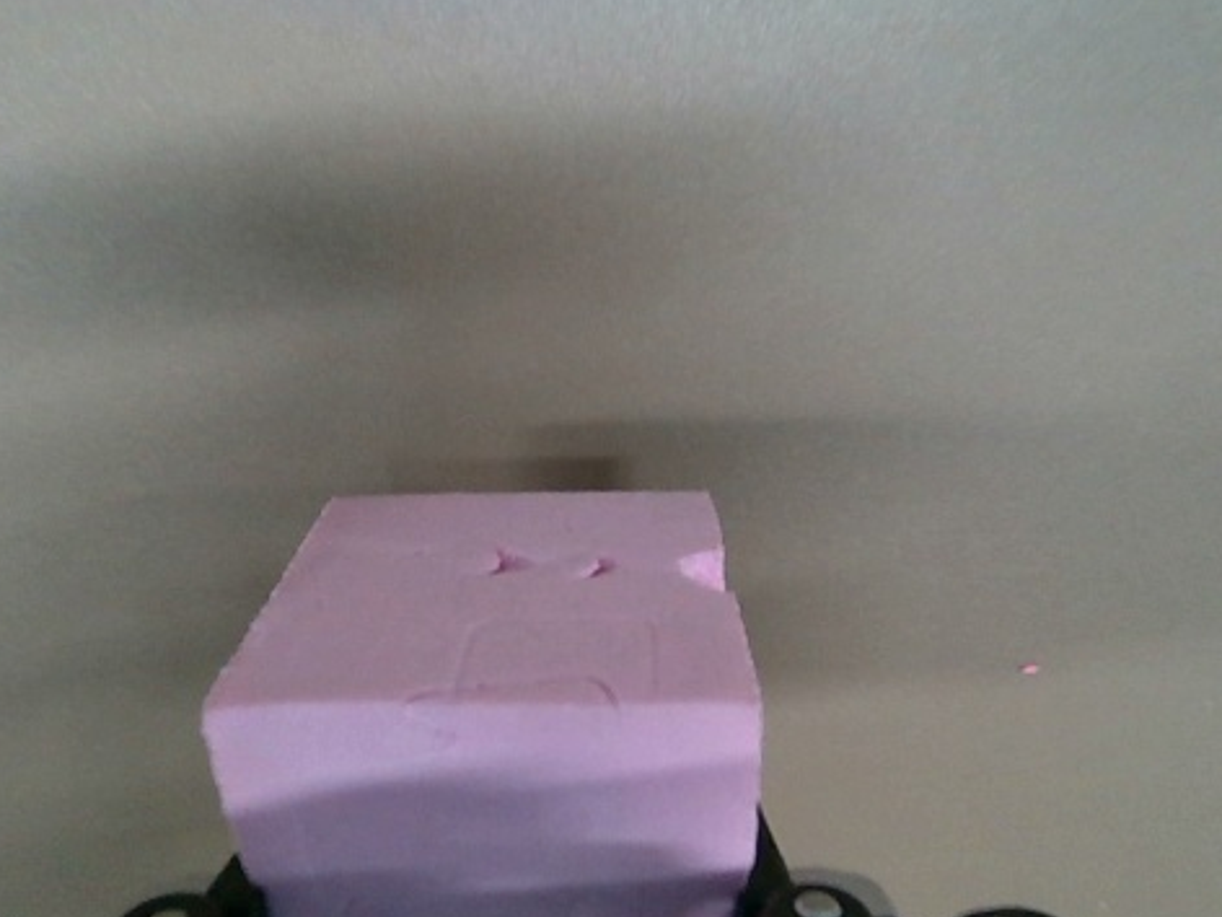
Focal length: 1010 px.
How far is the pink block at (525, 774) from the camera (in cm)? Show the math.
Real span: about 5.9 cm
Edge pixels: (216, 774), (759, 774)
Span in pixels = 759 - 216 = 543 px
Distance from the camera = focal length * real span / span in pixels = 1010 * 5.9 / 543 = 11.0 cm
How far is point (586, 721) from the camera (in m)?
0.106
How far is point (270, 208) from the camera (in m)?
0.182
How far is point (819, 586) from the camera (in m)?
0.208
